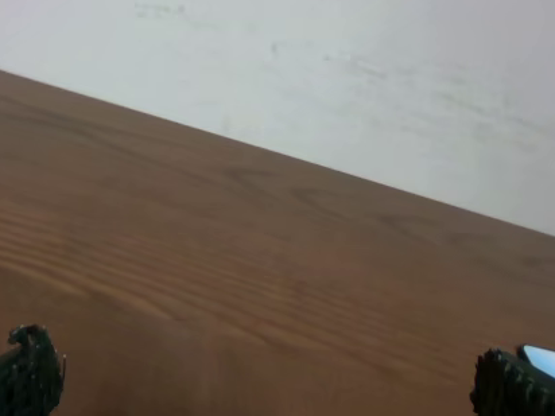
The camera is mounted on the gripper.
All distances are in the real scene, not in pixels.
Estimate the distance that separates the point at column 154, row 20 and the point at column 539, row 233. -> ~0.614 m
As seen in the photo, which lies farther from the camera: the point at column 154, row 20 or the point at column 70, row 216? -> The point at column 154, row 20 is further away.
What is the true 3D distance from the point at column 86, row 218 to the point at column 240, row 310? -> My estimate is 0.159 m.
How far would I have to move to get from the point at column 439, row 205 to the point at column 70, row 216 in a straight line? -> I'd say 0.486 m.
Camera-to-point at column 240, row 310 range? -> It's 0.340 m away.
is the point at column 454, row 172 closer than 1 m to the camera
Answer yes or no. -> yes
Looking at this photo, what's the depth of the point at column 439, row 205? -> Close to 0.633 m.
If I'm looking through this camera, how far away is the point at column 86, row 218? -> Around 0.378 m.
